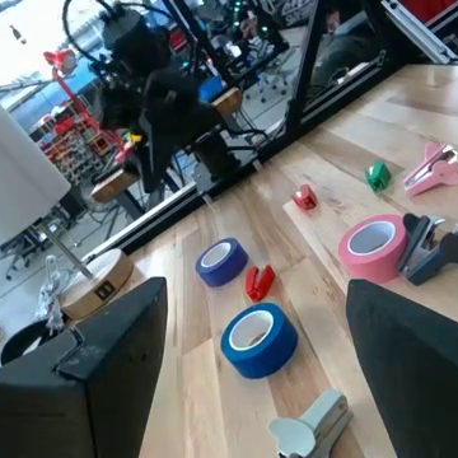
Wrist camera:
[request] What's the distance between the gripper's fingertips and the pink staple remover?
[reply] 33.9 cm.
